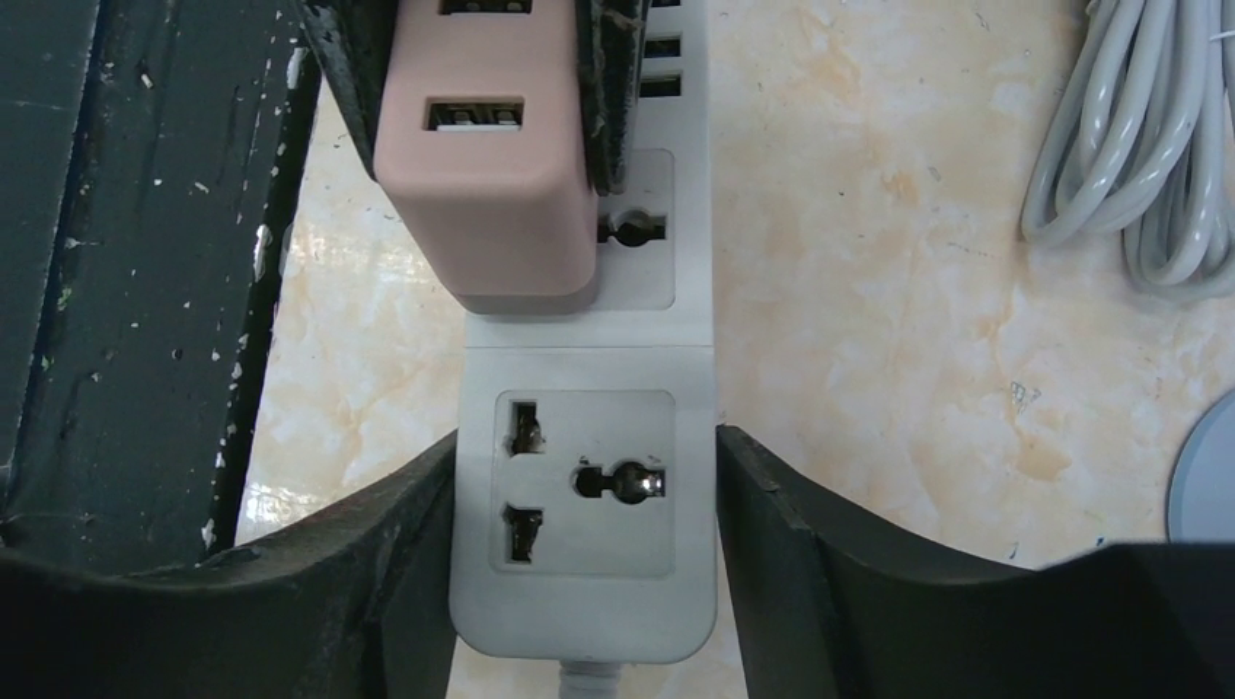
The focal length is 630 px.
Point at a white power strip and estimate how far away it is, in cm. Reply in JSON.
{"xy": [584, 481], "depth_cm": 11.6}
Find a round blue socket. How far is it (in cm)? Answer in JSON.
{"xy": [1202, 481], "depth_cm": 22.3}
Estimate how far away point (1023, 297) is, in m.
0.231
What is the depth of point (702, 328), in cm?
11.9
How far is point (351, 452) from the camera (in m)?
0.211
